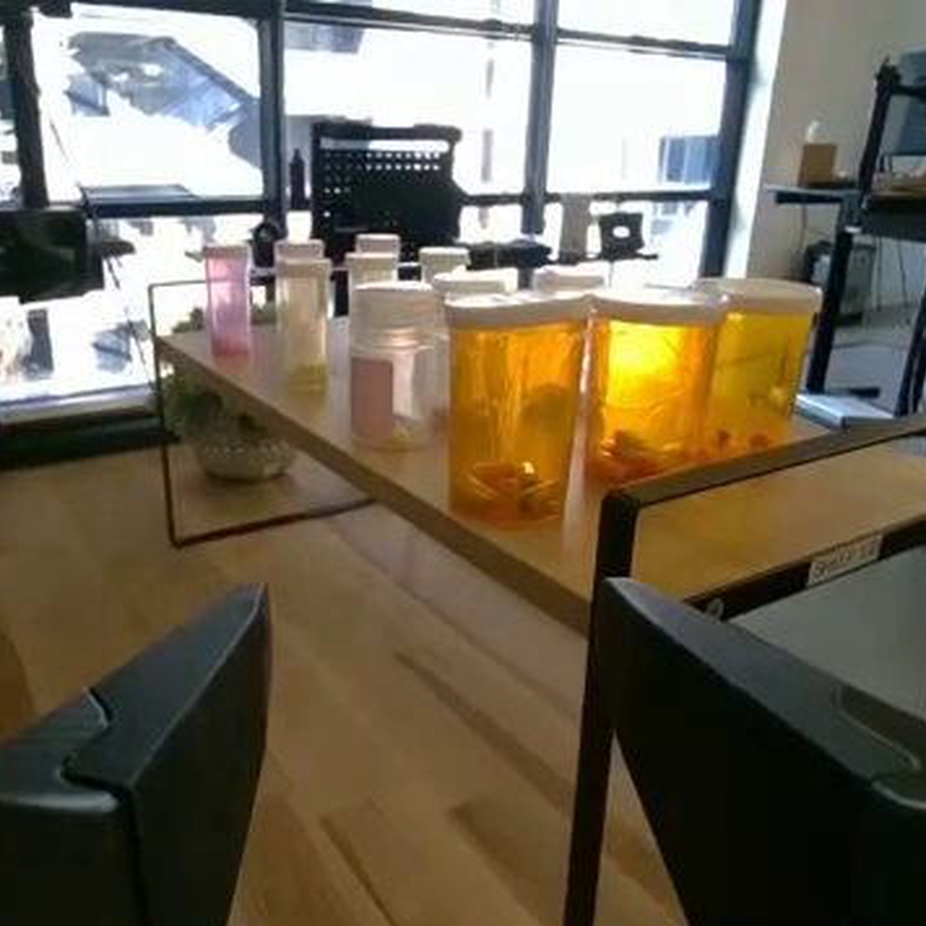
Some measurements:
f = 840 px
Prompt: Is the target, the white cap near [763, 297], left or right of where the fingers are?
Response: Right

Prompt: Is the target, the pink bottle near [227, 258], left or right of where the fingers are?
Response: Left

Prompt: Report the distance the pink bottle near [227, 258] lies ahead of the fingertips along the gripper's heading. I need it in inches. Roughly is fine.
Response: 16 in

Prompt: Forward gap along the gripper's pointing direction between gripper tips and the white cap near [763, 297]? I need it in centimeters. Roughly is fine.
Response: 19 cm

